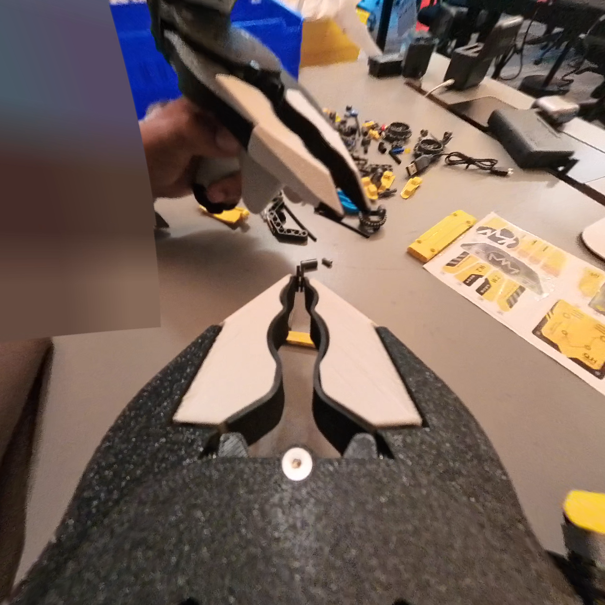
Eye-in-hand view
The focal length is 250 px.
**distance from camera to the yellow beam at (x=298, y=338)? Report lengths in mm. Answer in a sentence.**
The range from the camera to the yellow beam at (x=298, y=338) is 199 millimeters.

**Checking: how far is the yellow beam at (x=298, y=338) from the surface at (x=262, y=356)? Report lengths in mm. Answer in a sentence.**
The 3D distance between the yellow beam at (x=298, y=338) and the surface at (x=262, y=356) comes to 118 millimeters.

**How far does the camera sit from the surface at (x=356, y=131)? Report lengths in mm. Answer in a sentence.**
The picture puts the surface at (x=356, y=131) at a depth of 389 millimeters.

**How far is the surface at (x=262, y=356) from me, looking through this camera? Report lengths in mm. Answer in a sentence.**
The picture puts the surface at (x=262, y=356) at a depth of 82 millimeters.

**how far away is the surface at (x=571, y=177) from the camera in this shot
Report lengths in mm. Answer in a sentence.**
The depth of the surface at (x=571, y=177) is 328 millimeters.

